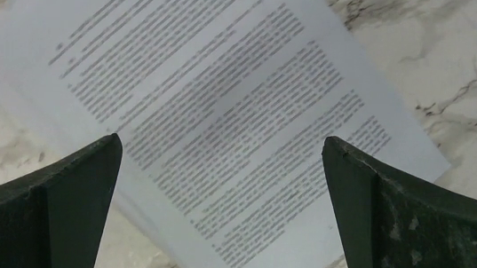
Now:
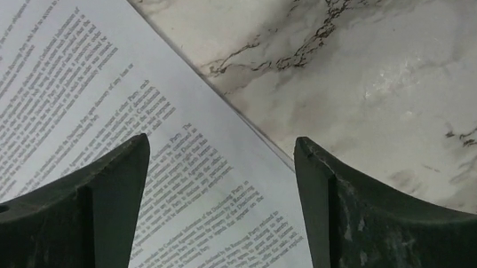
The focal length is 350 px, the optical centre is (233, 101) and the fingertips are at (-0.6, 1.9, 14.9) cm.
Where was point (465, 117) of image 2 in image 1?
[427, 96]
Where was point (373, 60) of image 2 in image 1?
[374, 53]
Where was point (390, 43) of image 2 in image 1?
[385, 42]
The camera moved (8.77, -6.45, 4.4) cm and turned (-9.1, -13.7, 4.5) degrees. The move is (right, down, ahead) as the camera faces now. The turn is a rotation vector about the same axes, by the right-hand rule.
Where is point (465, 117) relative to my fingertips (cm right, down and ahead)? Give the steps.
Match in image 1: (427, 96)
Lens distortion: small
With the camera's turn undone = (427, 96) rotated by (9.1, 13.7, -4.5) degrees = (558, 11)
Disparity in y = 11 - 117 = -106 px
Pixels from centre = 11 - 101 = -90 px
Depth = (focal length · move down - pixels from centre · move ahead) / disparity = (350 · (-6.45) - (-90) · 4.4) / (-106) = (-2257.5 - (-396)) / (-106) = -1861.5 / (-106) = 17.6 cm
Right of the camera ≈ 11.9 cm
Down from the camera ≈ 0.8 cm
From the fingertips = (right, down, depth) - fingertips = (11.9, 0.8, 17.6) - (-0.6, 1.9, 14.9) = (12.5, -1.1, 2.7) cm
Between the fingers? no
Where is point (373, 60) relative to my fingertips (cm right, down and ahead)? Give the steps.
Match in image 1: (374, 53)
Lens distortion: small
With the camera's turn undone = (374, 53) rotated by (9.1, 13.7, -4.5) degrees = (485, -34)
Disparity in x = 485 - 373 = 112 px
Pixels from centre = 485 - 233 = 252 px
Depth = (focal length · move right - pixels from centre · move ahead) / disparity = (350 · 8.77 - 252 · 4.4) / 112 = (3069.5 - 1108.8) / 112 = 1960.7 / 112 = 17.5 cm
Right of the camera = (x - centre x) · depth / focal length = (373 - 233) · 17.5 / 350 = 7.0 cm
Down from the camera = (y - centre y) · depth / focal length = (60 - 101) · 17.5 / 350 = -2.0 cm
From the fingertips = (right, down, depth) - fingertips = (7.0, -2.0, 17.5) - (-0.6, 1.9, 14.9) = (7.6, -3.9, 2.6) cm
Between the fingers? no
